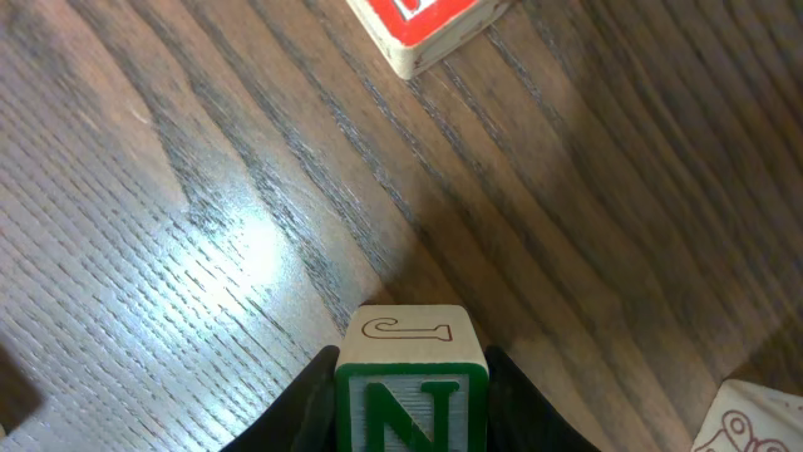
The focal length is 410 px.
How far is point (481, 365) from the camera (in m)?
0.076
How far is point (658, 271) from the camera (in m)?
0.104
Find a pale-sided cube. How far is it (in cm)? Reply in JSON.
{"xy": [410, 374], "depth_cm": 7.5}
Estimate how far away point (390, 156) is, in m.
0.100
